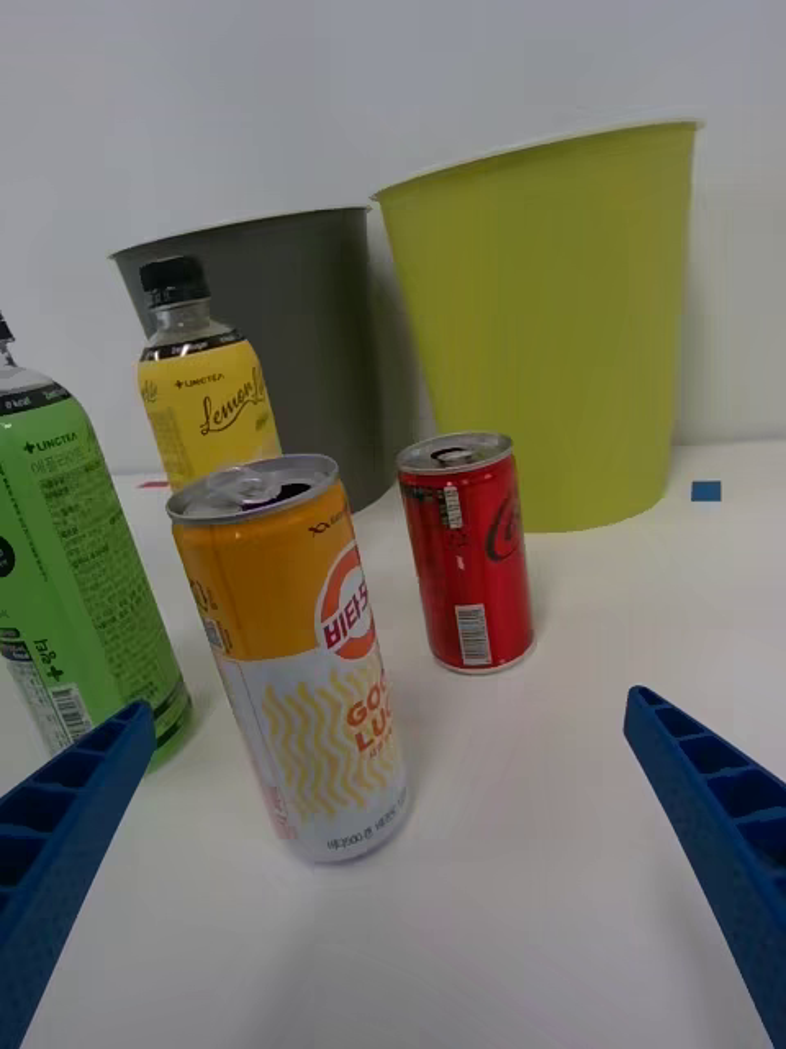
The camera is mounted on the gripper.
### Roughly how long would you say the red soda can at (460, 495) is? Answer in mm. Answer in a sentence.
I'd say 113 mm.

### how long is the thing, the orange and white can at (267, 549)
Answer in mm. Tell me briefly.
Roughly 136 mm at its longest.

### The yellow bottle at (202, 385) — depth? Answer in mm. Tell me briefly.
About 313 mm from the camera.

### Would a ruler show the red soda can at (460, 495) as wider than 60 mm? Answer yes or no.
No

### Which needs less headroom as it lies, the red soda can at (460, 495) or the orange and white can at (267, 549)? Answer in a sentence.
It's the red soda can.

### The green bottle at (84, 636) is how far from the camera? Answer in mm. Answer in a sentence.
The camera is 252 mm from the green bottle at (84, 636).

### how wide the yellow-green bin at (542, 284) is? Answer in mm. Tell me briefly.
Close to 165 mm.

